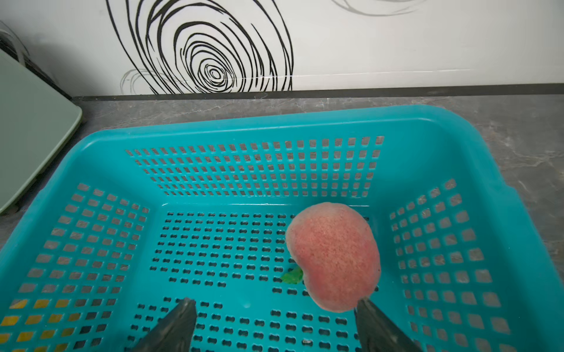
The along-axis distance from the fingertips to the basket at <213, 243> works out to 11 centimetres.
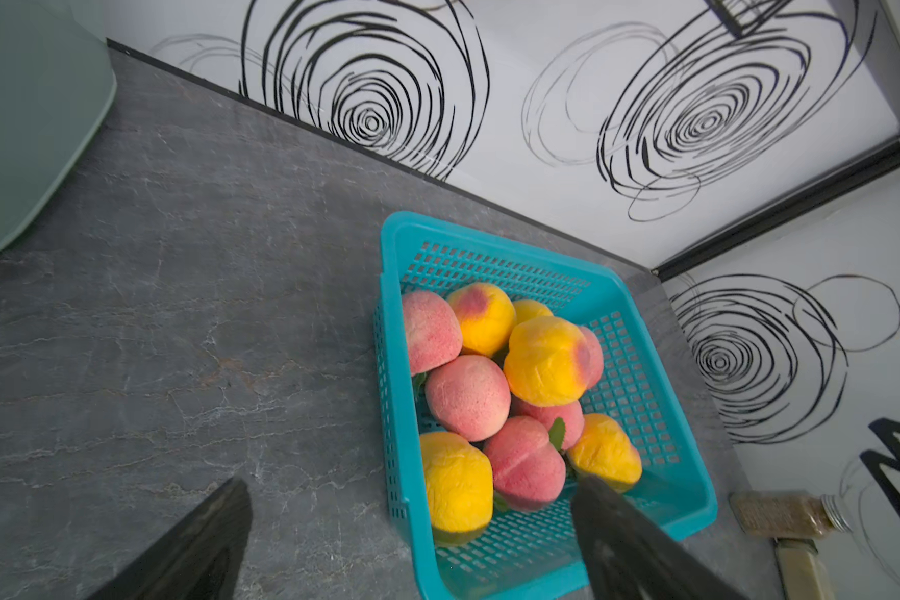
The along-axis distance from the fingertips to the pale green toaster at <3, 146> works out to 15 centimetres.
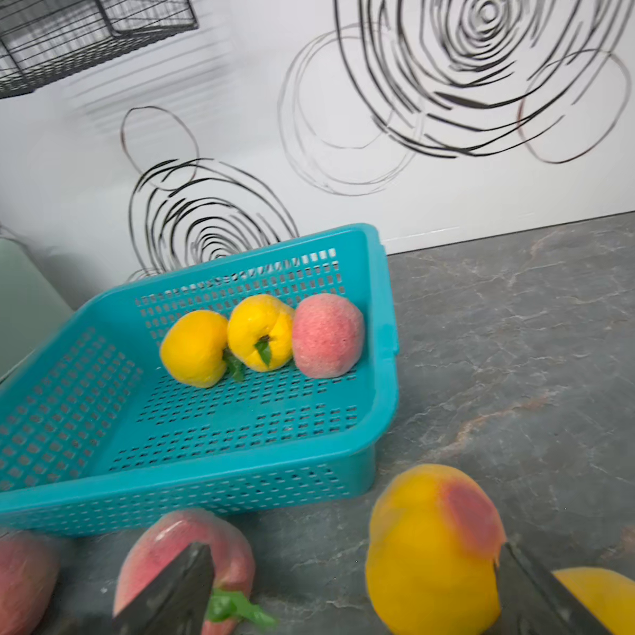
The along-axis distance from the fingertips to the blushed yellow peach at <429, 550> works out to 4 centimetres.
